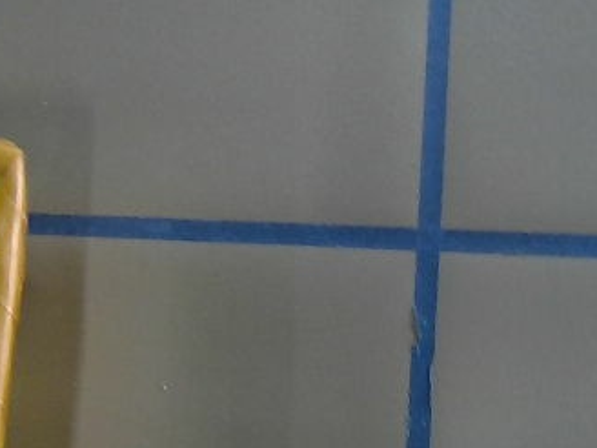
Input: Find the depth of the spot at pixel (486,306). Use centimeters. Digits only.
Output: 35.2
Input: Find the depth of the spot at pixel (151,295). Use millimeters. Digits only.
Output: 382
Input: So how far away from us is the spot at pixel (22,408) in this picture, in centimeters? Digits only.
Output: 38.8
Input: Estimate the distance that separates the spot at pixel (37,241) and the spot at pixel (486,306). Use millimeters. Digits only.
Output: 205
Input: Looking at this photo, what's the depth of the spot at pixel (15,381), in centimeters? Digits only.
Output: 39.0
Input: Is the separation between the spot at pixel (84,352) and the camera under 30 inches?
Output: yes
